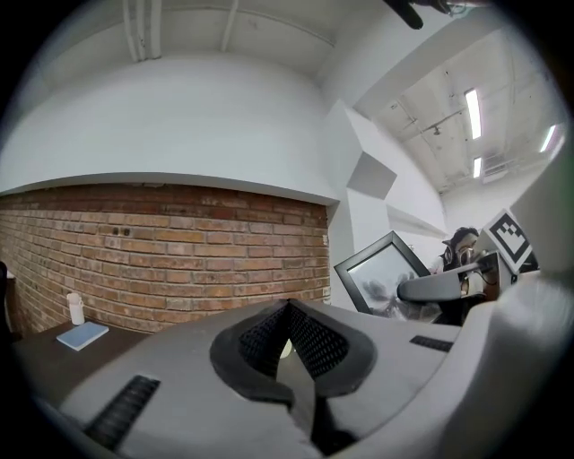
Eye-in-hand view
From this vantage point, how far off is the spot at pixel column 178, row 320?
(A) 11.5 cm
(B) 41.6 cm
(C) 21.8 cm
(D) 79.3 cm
B
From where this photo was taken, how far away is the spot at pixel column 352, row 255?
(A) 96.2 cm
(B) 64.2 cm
B
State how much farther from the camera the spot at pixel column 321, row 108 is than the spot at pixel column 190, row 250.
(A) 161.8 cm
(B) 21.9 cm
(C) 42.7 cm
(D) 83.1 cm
C
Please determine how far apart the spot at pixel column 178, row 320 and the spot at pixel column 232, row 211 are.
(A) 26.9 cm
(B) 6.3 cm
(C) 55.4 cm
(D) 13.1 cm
C
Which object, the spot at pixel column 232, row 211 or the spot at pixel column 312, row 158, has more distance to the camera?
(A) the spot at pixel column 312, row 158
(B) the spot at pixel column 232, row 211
A
